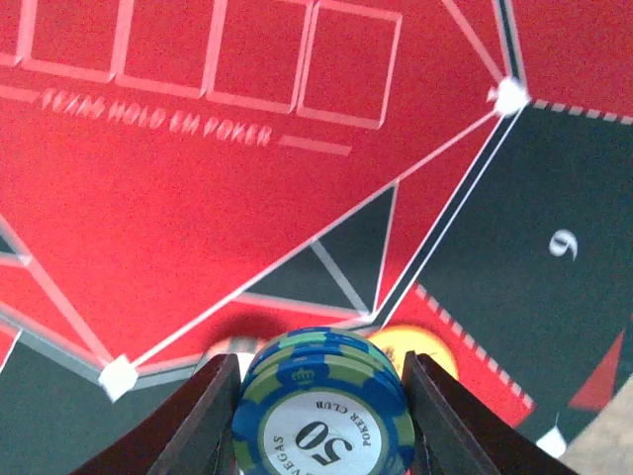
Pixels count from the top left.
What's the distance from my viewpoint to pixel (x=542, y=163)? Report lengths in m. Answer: 0.16
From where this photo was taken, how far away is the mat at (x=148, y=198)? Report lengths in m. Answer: 0.16
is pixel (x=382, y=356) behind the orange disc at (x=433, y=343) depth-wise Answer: Nope
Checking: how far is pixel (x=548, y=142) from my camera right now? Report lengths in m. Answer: 0.16
